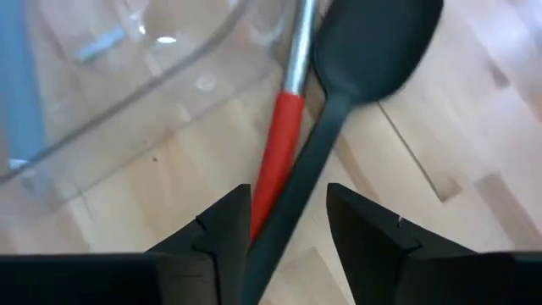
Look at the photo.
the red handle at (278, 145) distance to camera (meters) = 0.17
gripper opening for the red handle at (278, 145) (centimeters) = 2
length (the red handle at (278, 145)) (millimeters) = 89
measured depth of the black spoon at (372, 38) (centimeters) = 18
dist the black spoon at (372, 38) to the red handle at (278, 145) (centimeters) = 10
